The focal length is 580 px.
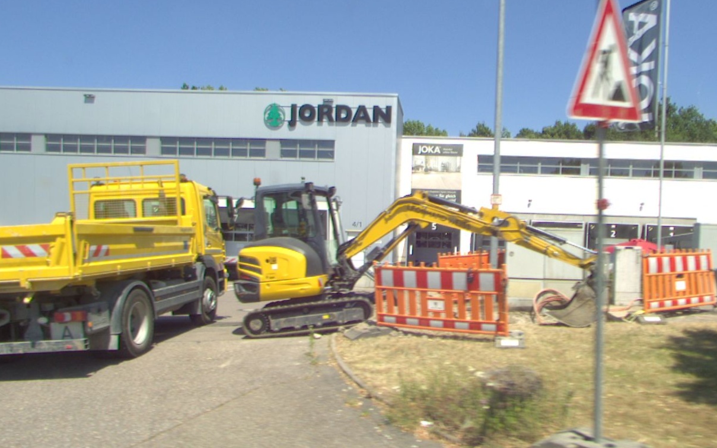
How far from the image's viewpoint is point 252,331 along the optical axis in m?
9.64

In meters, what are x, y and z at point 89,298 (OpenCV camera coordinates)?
(-3.65, 0.99, 8.22)

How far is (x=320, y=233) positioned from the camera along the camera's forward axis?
1006 centimetres

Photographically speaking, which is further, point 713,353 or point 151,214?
point 151,214

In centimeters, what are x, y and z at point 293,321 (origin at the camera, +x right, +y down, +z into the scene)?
(-104, 154, 955)

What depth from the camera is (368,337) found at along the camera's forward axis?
341 inches

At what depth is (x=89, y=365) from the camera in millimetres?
8133

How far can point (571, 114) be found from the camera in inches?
119

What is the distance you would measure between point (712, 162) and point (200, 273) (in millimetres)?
37851

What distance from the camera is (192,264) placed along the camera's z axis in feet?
35.7

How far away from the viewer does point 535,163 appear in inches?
1754

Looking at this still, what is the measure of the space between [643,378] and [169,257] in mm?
7335

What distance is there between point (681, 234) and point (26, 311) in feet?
128

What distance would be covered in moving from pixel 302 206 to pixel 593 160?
32.8 metres

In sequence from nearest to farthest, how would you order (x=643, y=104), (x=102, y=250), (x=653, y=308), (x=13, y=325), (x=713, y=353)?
(x=643, y=104) < (x=713, y=353) < (x=102, y=250) < (x=13, y=325) < (x=653, y=308)

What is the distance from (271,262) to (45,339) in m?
3.31

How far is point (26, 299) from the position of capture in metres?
7.69

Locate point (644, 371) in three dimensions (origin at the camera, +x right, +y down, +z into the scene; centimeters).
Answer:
(323, 159, 626)

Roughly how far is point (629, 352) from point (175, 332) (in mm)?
7737

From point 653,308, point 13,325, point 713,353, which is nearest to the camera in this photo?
point 713,353

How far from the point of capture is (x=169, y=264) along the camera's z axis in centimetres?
984

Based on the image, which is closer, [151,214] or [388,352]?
[388,352]

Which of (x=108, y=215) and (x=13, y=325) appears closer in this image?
(x=13, y=325)
